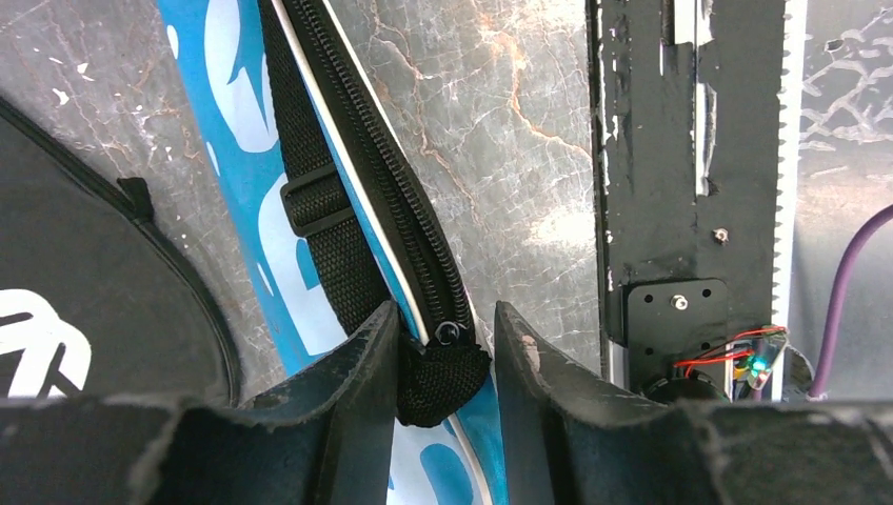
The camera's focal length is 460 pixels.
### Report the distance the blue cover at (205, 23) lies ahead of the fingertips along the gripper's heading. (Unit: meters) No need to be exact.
0.13 meters

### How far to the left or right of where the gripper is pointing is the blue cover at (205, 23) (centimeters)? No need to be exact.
11 centimeters to the left

